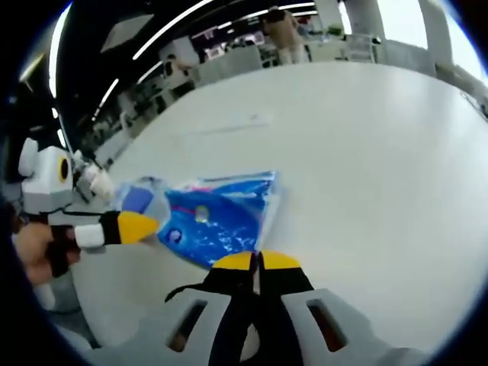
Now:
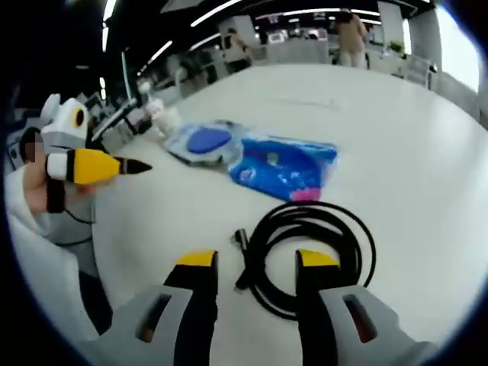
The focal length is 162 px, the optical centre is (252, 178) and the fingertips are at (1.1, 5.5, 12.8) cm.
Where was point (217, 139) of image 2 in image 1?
[143, 200]
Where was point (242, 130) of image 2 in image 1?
[164, 185]
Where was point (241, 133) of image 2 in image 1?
[163, 189]
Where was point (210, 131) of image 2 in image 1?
[137, 191]
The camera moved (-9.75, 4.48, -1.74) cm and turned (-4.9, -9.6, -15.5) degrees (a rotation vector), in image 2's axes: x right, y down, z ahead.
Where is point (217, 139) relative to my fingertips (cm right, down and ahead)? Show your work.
Match in image 1: (143, 200)
Lens distortion: too large to triangulate
Estimated depth ≈ 28.9 cm
Right of the camera ≈ -6.5 cm
Down from the camera ≈ -7.1 cm
From the fingertips = (right, down, depth) - fingertips = (-6.5, -7.1, 28.9) - (1.1, 5.5, 12.8) = (-7.6, -12.6, 16.1) cm
Between the fingers? no
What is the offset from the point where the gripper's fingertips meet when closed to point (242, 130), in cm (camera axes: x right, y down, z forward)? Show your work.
Match in image 1: (164, 185)
Lens distortion: too large to triangulate
Estimated depth ≈ 29.8 cm
Right of the camera ≈ -1.9 cm
Down from the camera ≈ -9.2 cm
From the fingertips = (right, down, depth) - fingertips = (-1.9, -9.2, 29.8) - (1.1, 5.5, 12.8) = (-3.0, -14.7, 17.0) cm
Between the fingers? no
